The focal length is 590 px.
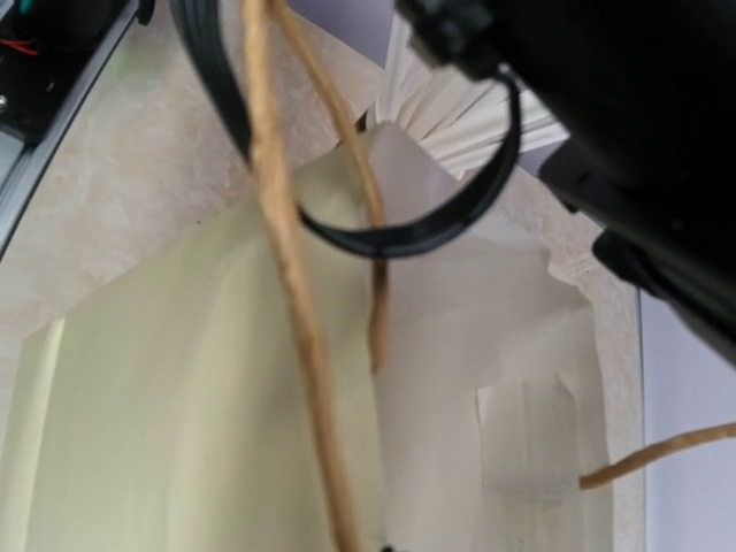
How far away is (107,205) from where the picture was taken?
14.94 inches

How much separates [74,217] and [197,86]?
0.517 feet

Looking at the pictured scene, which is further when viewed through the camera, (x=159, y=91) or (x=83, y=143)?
(x=159, y=91)

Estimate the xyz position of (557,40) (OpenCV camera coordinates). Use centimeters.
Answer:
(2.2, -2.7, 6.3)

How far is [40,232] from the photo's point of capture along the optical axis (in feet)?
1.14

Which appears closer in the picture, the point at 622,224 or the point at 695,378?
the point at 622,224

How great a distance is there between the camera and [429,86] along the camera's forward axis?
16.73 inches

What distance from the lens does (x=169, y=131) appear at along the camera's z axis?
42.6 centimetres

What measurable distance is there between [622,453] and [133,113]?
0.63m

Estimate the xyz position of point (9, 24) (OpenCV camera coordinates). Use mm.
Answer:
(-251, -179, 361)

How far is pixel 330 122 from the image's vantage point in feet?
1.74

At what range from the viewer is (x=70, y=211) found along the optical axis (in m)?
0.36

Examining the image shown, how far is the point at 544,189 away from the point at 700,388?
32.3 centimetres

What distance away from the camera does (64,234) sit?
0.35 metres

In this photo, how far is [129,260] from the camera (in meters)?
0.38

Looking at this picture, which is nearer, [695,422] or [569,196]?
[569,196]

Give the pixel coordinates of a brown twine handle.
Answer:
(293, 311)

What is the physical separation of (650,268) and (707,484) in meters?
0.70

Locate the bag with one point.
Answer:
(173, 380)
